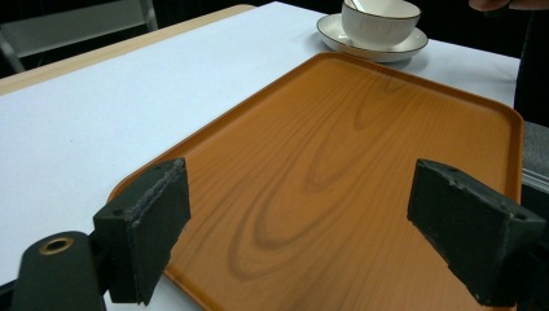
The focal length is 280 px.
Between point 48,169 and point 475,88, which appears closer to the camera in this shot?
point 48,169

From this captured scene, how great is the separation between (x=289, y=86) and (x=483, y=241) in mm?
314

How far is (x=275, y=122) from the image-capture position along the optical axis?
0.999 feet

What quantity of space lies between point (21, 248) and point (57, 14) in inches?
62.03

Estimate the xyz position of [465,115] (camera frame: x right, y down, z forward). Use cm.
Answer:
(22.5, -4.7, 32.9)

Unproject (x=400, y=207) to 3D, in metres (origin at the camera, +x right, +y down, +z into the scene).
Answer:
(0.103, 0.043, 0.228)

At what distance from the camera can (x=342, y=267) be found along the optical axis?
19.0 centimetres

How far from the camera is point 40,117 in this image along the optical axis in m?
0.299

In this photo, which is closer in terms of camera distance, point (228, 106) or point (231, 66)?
point (228, 106)

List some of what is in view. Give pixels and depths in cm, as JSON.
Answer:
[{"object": "cup", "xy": [380, 20], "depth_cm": 39.0}, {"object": "tray", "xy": [337, 161], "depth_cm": 26.5}]

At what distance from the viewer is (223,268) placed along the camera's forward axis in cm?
18.5

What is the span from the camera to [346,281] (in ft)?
0.600

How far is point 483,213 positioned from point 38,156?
0.329 meters

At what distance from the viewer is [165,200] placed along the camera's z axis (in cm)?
7.8

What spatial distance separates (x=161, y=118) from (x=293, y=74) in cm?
17.7

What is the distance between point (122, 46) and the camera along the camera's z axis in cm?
48.5

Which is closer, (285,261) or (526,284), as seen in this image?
(526,284)

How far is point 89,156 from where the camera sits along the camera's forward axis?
0.260 m
